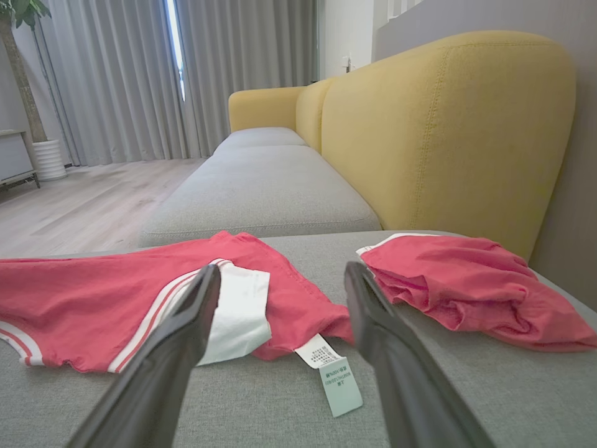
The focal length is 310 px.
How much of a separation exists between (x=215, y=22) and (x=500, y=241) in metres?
3.556

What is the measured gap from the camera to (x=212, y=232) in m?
0.630

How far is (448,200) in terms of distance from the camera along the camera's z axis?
612 millimetres

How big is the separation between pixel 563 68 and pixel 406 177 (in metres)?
0.308

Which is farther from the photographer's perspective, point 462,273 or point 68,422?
point 462,273

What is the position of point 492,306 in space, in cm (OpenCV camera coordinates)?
(16.1, 6.9, 25.7)

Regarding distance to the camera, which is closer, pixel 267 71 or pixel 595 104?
pixel 595 104

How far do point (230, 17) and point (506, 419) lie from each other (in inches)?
151.83

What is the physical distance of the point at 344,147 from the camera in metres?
1.112

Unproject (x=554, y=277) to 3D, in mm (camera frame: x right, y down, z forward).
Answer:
(529, 110, 644)

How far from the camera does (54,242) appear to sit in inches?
55.93

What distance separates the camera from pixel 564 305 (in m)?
0.263

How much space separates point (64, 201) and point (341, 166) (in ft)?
6.861

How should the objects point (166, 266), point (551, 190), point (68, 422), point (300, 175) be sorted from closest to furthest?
point (68, 422) < point (166, 266) < point (551, 190) < point (300, 175)

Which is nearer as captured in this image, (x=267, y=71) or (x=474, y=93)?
(x=474, y=93)

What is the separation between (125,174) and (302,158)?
243.9cm

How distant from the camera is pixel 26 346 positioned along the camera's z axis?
0.244 metres

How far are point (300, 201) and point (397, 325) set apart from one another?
2.103ft

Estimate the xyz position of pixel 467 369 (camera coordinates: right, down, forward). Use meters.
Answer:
(0.132, 0.113, 0.236)

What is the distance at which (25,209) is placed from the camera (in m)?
1.971

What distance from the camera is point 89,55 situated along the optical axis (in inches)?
125.52

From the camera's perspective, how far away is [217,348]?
230 millimetres

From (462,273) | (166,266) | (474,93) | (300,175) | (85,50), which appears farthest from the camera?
(85,50)
